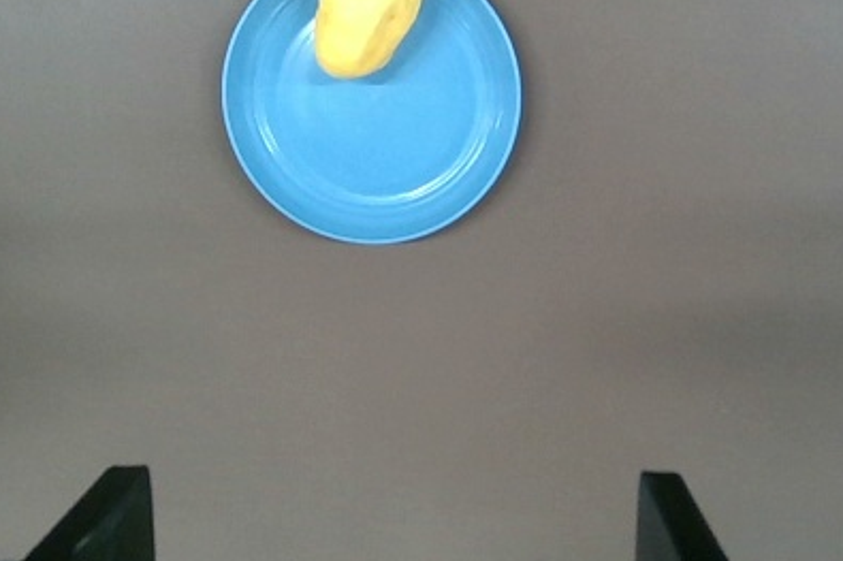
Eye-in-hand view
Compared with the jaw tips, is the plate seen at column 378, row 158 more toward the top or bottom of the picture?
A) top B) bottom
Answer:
A
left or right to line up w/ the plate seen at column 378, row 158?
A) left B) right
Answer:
A
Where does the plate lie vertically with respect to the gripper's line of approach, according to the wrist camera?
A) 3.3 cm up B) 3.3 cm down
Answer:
A
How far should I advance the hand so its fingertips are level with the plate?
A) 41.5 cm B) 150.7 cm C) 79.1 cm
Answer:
A
